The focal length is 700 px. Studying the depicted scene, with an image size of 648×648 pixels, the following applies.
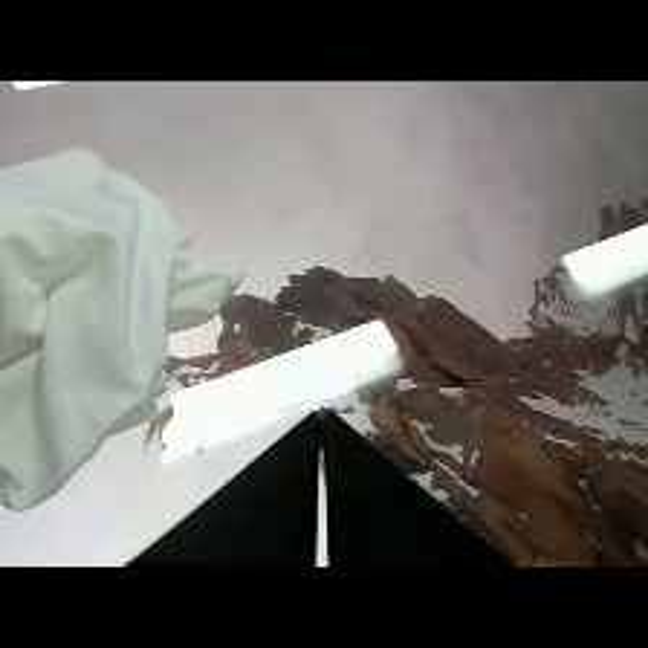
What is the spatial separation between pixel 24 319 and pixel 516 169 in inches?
22.09

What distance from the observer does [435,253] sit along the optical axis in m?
0.731

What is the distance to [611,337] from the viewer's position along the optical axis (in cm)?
66.7

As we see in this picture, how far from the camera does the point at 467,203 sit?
2.522 feet

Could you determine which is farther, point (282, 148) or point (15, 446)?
point (282, 148)

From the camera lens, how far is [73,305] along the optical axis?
56.9 cm

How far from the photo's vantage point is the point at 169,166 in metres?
0.740

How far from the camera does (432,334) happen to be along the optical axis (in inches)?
26.08

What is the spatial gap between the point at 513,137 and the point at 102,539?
2.085ft

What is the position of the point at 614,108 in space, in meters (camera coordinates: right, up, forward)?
(0.393, 0.286, 0.875)

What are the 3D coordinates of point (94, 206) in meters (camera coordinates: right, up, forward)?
(-0.188, 0.116, 0.627)

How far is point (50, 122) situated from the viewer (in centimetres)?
74.6

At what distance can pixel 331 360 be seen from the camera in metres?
0.642

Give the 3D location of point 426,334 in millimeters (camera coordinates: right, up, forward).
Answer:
(118, 1, 662)

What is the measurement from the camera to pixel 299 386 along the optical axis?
631 mm

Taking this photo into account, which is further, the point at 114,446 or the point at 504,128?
the point at 504,128

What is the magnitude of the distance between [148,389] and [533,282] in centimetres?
41.1

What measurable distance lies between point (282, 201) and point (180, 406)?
0.255 m

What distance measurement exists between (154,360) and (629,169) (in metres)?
0.607

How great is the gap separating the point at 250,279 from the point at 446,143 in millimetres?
304
